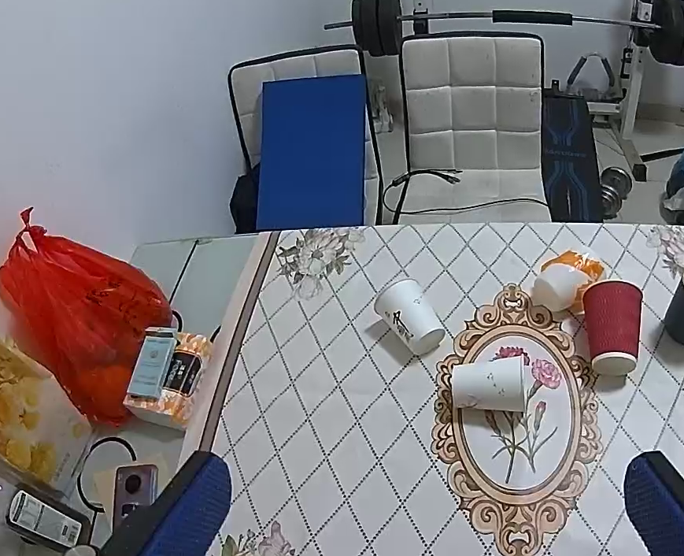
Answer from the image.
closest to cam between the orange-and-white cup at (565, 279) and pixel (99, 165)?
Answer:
orange-and-white cup at (565, 279)
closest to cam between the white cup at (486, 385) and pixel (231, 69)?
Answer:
white cup at (486, 385)
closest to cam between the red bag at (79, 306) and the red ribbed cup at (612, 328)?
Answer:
red ribbed cup
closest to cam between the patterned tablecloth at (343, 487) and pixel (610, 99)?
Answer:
patterned tablecloth at (343, 487)
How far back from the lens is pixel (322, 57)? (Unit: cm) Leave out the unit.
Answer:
132.2
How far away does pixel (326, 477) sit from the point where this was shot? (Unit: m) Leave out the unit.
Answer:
0.581
